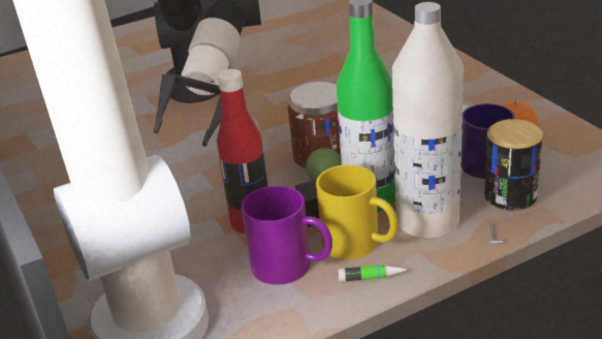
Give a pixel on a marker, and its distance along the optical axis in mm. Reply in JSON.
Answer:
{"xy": [368, 273], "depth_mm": 1044}

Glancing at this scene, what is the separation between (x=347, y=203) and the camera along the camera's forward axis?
1.04 metres

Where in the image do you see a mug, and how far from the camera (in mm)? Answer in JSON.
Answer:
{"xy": [352, 212], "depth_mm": 1051}

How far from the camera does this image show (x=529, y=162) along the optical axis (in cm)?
110.3

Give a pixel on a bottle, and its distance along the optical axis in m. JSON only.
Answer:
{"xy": [367, 103], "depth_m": 1.079}

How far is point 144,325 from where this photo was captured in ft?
3.13

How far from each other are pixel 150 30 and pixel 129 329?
3.188ft

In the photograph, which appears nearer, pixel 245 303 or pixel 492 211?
pixel 245 303

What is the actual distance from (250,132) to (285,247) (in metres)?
0.16

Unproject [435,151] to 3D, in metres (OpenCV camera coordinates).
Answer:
(0.169, -0.023, 1.042)

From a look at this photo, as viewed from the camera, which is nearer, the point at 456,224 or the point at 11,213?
the point at 11,213

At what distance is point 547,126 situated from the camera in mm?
1330

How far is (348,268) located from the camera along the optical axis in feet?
3.45

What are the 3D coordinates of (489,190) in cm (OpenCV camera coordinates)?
(26.4, 3.0, 115.0)

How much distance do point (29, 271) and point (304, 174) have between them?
597 millimetres

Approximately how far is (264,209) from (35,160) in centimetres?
48.8

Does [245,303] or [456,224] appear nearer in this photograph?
[245,303]

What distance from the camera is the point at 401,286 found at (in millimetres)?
1037

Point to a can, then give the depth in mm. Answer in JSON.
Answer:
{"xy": [512, 164], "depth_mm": 1103}

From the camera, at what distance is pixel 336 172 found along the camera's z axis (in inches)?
43.40

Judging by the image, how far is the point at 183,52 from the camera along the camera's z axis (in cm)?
146.9
